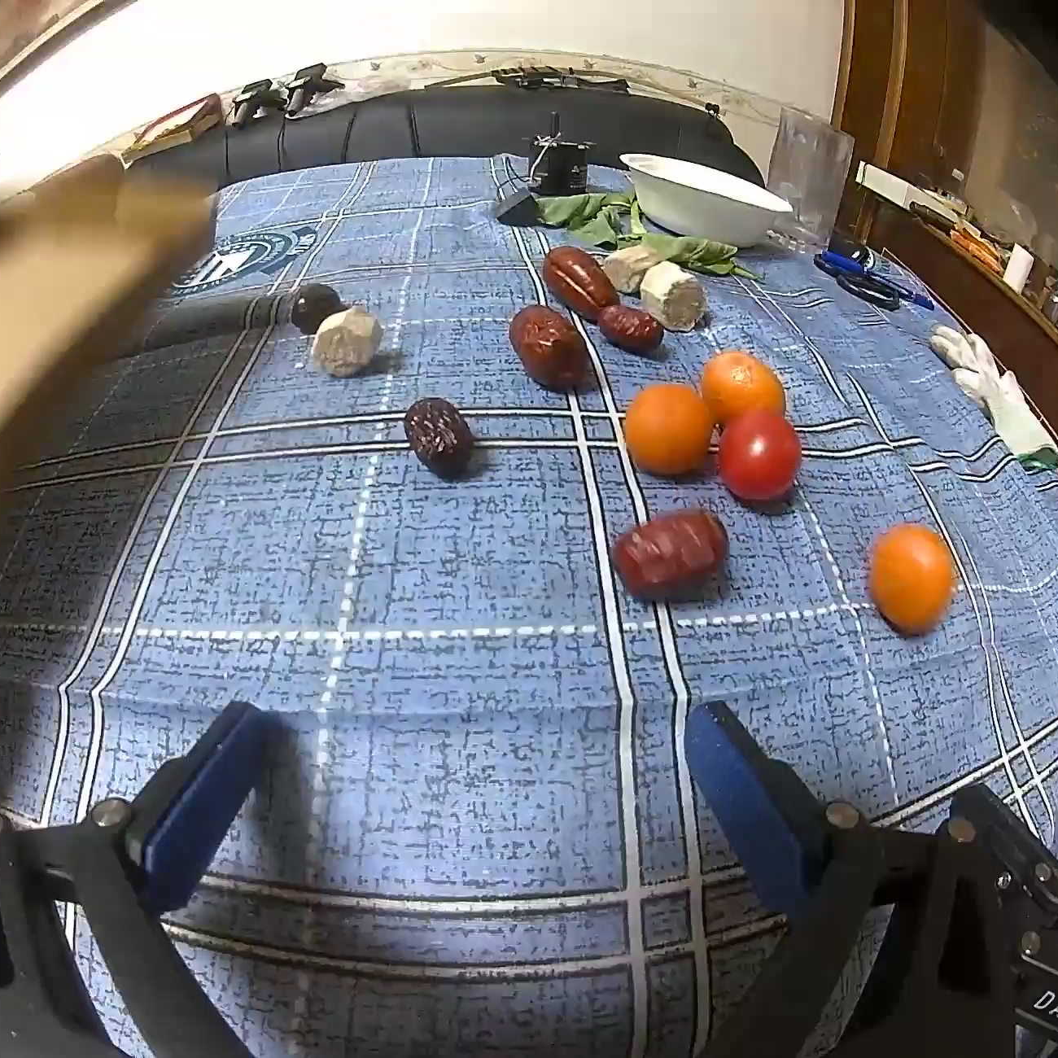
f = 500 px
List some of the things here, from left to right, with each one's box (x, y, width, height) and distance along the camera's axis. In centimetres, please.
dark brown dried date: [291, 284, 54, 50], 20.3 cm
dark brown dried date: [404, 397, 70, 82], 14.7 cm
dark brown dried date: [509, 305, 81, 86], 16.6 cm
green leaf: [536, 193, 94, 36], 30.1 cm
dark brown dried date: [543, 246, 76, 75], 19.4 cm
green leaf: [569, 209, 50, 38], 27.9 cm
dark brown dried date: [598, 304, 65, 50], 18.5 cm
dark brown dried date: [612, 509, 116, 92], 11.9 cm
white bowl: [620, 154, 173, 93], 26.6 cm
orange cherry tomato: [623, 383, 92, 93], 14.4 cm
orange cherry tomato: [701, 350, 84, 73], 15.0 cm
red cherry tomato: [718, 409, 83, 93], 13.4 cm

